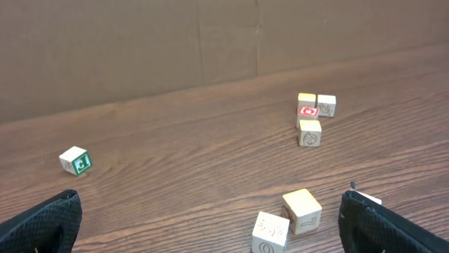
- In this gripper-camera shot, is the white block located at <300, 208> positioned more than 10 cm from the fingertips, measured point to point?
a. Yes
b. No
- a
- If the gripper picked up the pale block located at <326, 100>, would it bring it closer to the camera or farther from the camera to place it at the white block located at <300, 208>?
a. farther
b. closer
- b
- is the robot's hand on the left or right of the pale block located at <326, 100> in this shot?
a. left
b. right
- a
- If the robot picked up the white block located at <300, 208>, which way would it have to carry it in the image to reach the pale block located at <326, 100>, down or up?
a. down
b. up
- b
